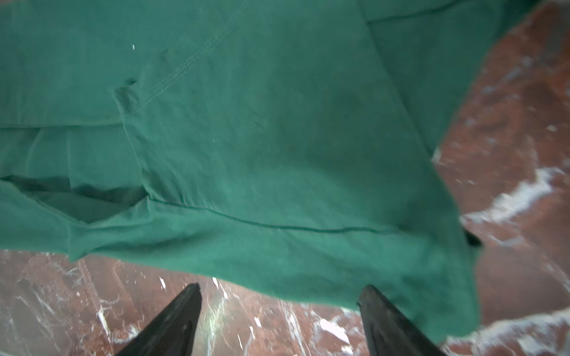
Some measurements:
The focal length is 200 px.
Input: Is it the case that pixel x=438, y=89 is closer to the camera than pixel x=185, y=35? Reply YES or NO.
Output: YES
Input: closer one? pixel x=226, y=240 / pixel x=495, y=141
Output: Pixel x=495, y=141
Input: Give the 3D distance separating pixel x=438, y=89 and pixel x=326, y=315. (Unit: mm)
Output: Roughly 185 mm
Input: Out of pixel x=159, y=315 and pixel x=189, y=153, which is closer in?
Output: Pixel x=159, y=315
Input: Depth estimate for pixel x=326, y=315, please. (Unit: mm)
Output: Roughly 180 mm
